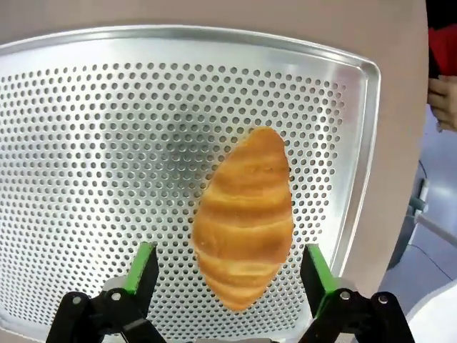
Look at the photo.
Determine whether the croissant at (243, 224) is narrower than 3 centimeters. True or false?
False
